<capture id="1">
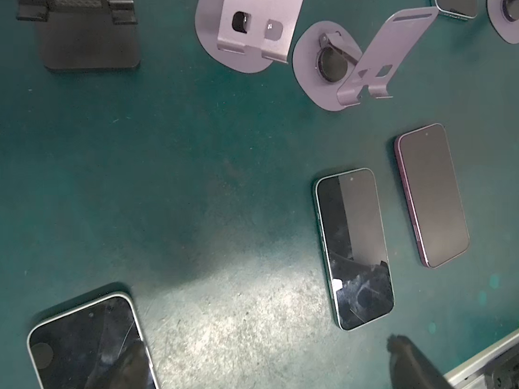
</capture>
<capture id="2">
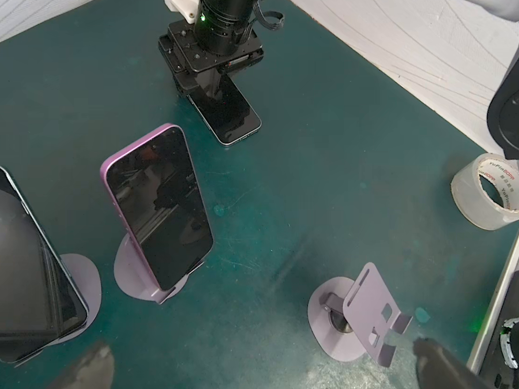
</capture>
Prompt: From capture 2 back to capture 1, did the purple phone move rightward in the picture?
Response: yes

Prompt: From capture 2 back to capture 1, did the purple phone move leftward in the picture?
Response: no

